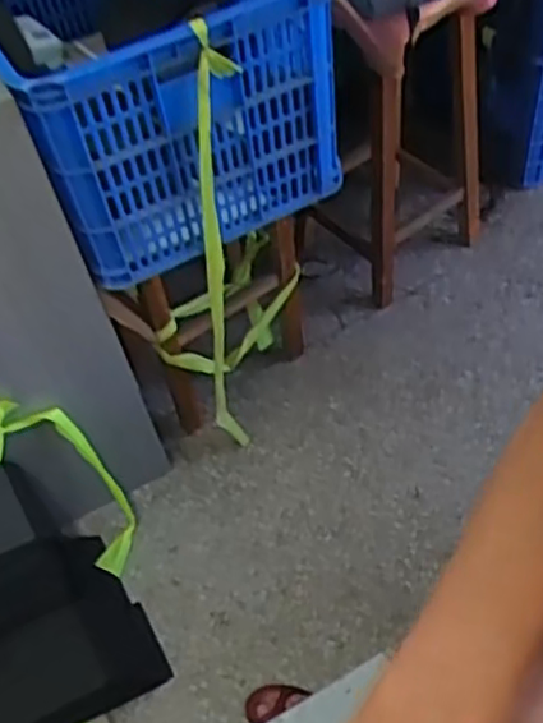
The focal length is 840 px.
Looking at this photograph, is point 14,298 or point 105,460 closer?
point 14,298

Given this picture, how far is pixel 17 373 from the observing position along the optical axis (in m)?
1.24

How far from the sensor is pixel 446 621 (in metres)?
0.33

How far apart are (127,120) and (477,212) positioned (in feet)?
3.01

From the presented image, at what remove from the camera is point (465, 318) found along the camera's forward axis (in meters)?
1.66

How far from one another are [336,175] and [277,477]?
0.52m

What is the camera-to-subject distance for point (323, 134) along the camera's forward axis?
1205 mm

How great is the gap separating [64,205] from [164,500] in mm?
578

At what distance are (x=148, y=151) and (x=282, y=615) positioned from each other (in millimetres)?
708

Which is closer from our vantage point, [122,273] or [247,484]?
[122,273]

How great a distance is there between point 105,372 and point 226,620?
0.43 m

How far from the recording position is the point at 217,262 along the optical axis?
1254 millimetres

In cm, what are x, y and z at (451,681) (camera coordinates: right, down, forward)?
(7.2, 12.9, 31.9)

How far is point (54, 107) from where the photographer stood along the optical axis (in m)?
1.01

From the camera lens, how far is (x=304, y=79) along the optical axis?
114.3cm

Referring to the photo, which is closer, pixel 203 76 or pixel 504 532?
pixel 504 532

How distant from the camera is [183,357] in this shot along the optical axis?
1.44m

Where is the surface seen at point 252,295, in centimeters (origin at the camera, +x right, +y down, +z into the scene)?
(-3.0, -10.5, 150.1)

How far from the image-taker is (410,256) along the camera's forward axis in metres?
1.79

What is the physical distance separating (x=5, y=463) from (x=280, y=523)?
1.485ft

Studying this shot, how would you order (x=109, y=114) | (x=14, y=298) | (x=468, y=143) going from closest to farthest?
(x=109, y=114) < (x=14, y=298) < (x=468, y=143)

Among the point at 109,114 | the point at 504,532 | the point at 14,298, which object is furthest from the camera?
the point at 14,298

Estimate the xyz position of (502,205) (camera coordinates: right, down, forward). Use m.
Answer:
(0.486, -0.317, 1.819)
